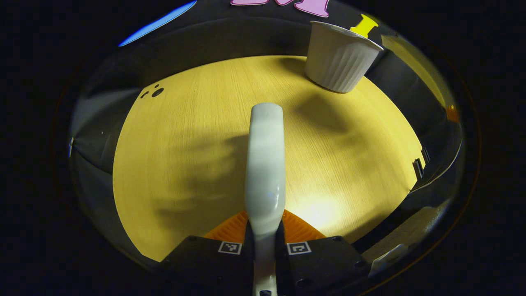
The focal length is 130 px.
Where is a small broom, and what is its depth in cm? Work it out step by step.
Position in the image: (264, 164)
Edges: (244, 199), (285, 199)
Apparent size = 285 − 244 = 41 px
Actual size ≈ 3.2 cm
Distance = focal length × actual size / apparent size = 130 × 3.2 / 41 = 10.1 cm
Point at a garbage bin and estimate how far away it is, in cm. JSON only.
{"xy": [340, 62], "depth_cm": 19.8}
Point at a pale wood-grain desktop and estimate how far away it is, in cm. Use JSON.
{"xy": [197, 164], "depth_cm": 20.4}
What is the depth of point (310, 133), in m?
0.238
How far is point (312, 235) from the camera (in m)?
0.080
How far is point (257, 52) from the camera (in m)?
0.346
